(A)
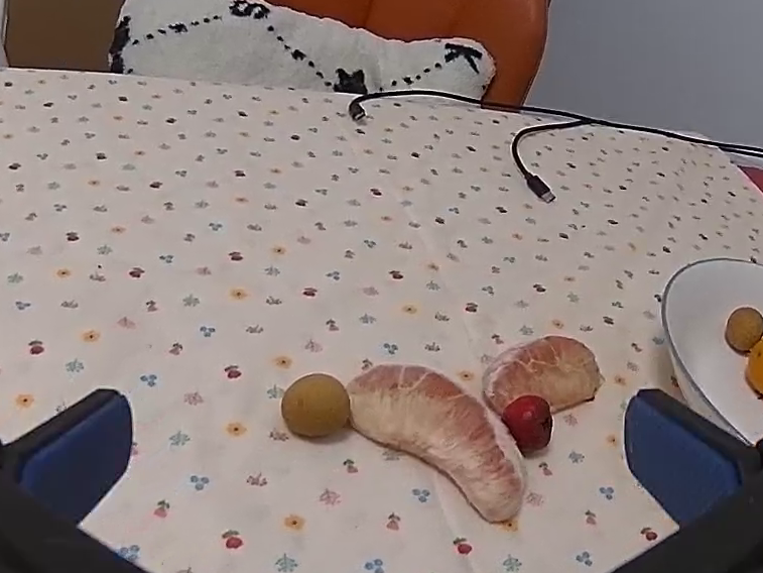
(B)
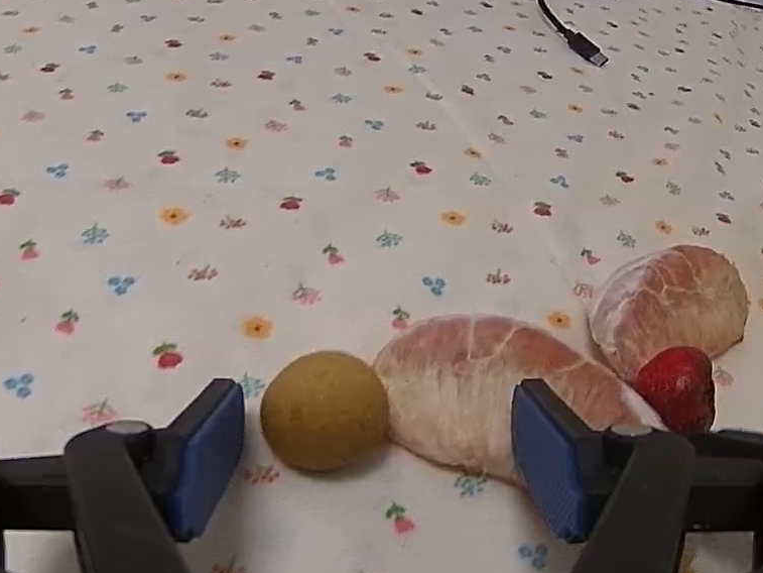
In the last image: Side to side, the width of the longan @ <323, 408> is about 2.8cm.
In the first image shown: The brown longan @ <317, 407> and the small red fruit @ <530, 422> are 9.4cm apart.
